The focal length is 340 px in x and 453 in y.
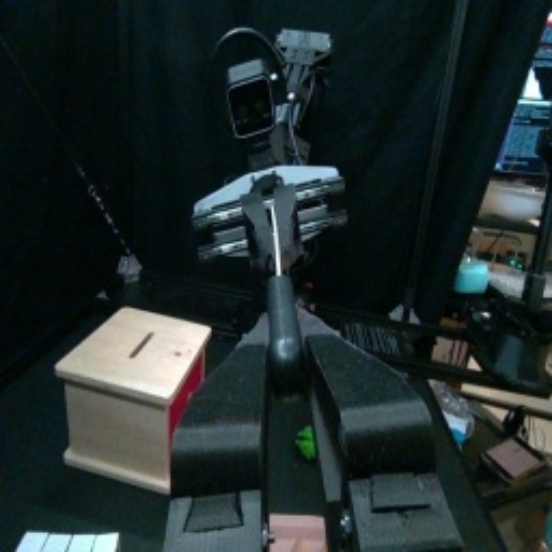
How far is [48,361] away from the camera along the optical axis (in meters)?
0.569

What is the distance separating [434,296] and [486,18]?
45.6 centimetres

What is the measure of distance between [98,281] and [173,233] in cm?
19.6

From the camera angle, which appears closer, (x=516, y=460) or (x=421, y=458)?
(x=421, y=458)

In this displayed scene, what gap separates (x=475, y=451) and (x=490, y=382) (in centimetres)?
17.2

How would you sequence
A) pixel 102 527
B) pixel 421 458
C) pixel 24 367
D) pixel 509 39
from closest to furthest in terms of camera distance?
pixel 421 458 → pixel 102 527 → pixel 24 367 → pixel 509 39

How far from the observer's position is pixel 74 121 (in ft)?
2.116

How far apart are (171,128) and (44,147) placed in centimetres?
29.0

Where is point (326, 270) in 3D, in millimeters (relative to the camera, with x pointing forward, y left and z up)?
(838, -122, 15)

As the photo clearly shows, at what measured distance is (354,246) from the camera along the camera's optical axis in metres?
0.817

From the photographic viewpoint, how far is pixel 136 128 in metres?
0.815

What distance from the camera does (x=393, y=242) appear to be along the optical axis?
0.804 metres

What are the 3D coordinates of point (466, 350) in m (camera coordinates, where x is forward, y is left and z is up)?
(0.808, -0.457, -0.130)

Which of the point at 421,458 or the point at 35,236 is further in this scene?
the point at 35,236

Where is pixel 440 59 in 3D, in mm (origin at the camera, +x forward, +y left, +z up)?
(709, -347, 348)

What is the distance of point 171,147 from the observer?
2.678 ft

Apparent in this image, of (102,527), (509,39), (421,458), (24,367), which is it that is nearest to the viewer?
(421,458)

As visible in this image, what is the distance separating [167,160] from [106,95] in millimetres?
161

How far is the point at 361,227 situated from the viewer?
80.4cm

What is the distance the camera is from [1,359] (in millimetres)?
529

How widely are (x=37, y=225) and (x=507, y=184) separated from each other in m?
1.039

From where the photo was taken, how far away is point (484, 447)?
2.528ft
